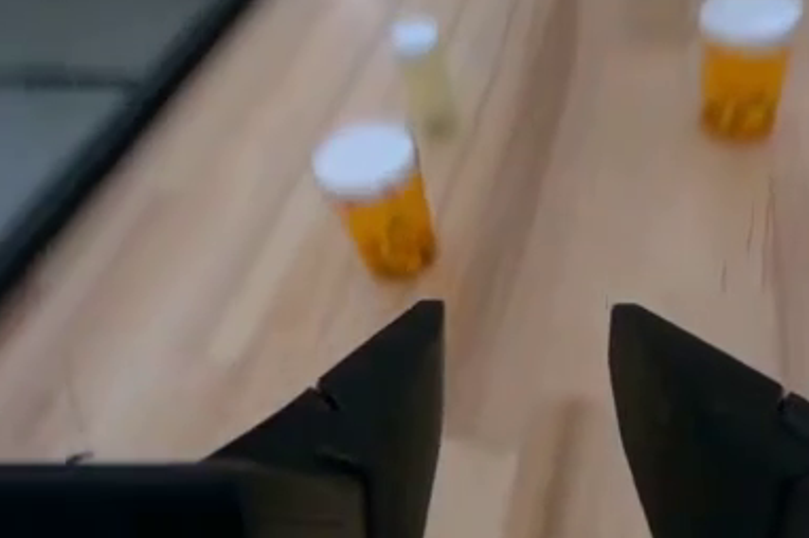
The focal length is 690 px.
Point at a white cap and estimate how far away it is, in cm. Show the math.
Pixel: (367, 153)
Opposite edges: (312, 160), (416, 160)
Apparent span = 416 - 312 = 104 px
Physical span ~ 4.5 cm
Depth = focal length * physical span / apparent span = 690 * 4.5 / 104 = 29.9 cm
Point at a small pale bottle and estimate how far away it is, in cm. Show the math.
Pixel: (433, 109)
Opposite edges: (410, 17), (439, 136)
Apparent span = sqrt((439 - 410)**2 + (136 - 17)**2) = 122 px
Physical span ~ 7.0 cm
Depth = focal length * physical span / apparent span = 690 * 7.0 / 122 = 39.6 cm
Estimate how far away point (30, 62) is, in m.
2.347
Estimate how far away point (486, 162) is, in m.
0.374
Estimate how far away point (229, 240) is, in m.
0.365
